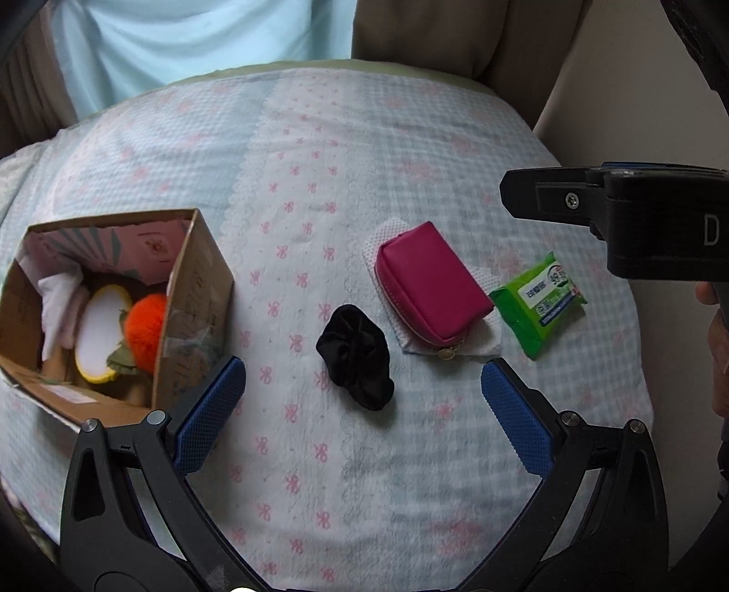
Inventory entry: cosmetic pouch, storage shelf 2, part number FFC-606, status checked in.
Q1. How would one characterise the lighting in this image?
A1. The lighting is soft and somewhat dim, with brighter light coming from the curtained area at the top.

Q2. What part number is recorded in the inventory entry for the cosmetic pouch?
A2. The recorded part number is FFC-606.

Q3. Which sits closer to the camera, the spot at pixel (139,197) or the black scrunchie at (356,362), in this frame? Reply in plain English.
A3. Between the spot at pixel (139,197) and the black scrunchie at (356,362), the lens is nearest to the black scrunchie at (356,362).

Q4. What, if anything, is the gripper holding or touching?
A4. The gripper is not holding anything, as its jaws are open and empty.

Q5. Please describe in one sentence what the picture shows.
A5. The picture shows a gripper above a patterned bed-like surface on which there are a cardboard box of assorted items, a black scrunchie, a magenta pouch on a white cloth, and a green packet.

